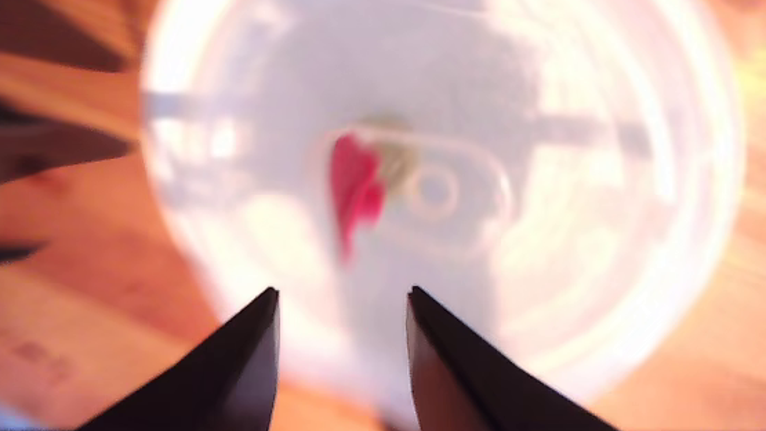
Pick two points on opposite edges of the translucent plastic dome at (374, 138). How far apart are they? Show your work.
True size ≈ 20.9 cm
Endpoints: (150, 176), (730, 78)
Size in pixels = sqrt((730 - 150)^2 + (176 - 78)^2) = 588 px
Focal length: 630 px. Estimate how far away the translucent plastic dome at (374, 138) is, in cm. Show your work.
Distance from the camera = focal length * true size / size in pixels = 630 * 20.9 / 588 = 22.4 cm
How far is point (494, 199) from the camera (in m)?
0.227
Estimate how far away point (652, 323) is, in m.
0.222
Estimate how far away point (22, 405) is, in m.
0.328
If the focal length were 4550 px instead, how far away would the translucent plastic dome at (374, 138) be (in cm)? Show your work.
Distance from the camera = focal length * true size / size in pixels = 4550 * 20.9 / 588 = 161.7 cm
